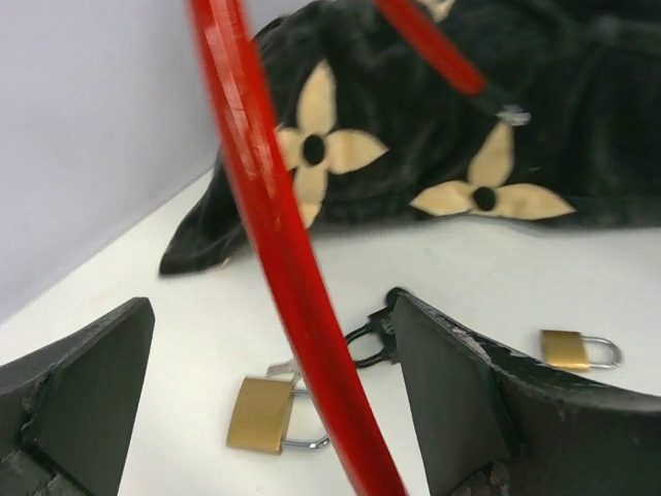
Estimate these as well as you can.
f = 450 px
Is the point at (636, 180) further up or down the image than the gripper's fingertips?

up

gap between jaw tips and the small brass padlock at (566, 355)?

0.343m

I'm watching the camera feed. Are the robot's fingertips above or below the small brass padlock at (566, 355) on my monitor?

above

